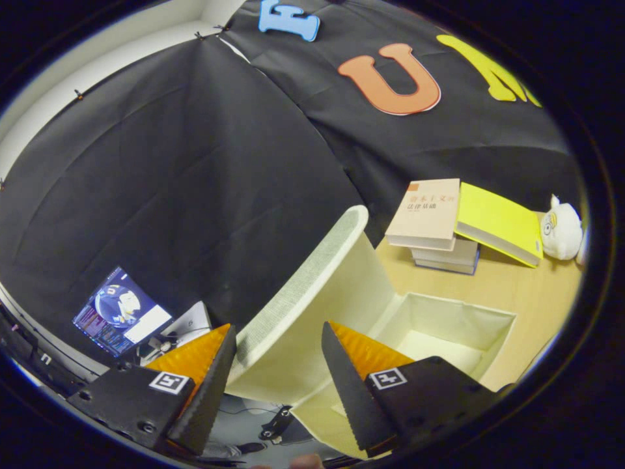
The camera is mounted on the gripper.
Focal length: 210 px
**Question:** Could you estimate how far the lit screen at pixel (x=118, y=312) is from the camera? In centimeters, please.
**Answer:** approximately 41.5 centimeters

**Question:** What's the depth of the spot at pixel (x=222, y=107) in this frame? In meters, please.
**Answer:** approximately 0.605 meters

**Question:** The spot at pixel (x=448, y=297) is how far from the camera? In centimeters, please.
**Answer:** approximately 36.6 centimeters

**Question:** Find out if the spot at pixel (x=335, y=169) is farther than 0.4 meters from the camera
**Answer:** yes

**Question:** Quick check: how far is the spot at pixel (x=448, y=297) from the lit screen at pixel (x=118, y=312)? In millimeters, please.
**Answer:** approximately 945 millimeters

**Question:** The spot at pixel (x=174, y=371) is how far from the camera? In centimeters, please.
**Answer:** approximately 6.0 centimeters

